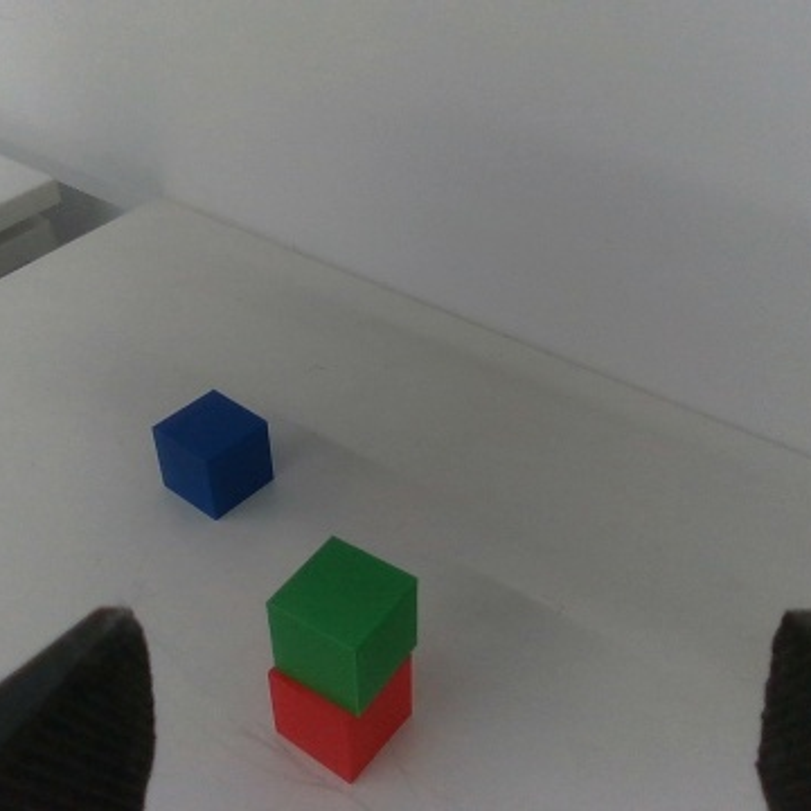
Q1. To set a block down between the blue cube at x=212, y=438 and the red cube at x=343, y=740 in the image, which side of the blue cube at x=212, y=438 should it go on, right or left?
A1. Right.

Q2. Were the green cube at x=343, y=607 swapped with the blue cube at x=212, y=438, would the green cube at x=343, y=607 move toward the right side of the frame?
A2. No.

